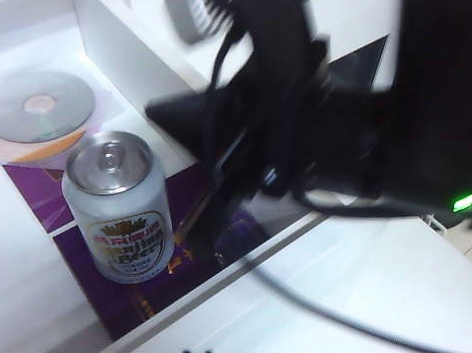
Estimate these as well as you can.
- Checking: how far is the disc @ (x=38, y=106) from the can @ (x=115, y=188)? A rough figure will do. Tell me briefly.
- 28 cm
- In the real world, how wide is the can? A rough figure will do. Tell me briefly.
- Looks like 6 cm.
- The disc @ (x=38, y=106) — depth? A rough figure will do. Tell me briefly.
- 51 cm, roughly.
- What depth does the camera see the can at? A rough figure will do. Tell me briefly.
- 29 cm, roughly.
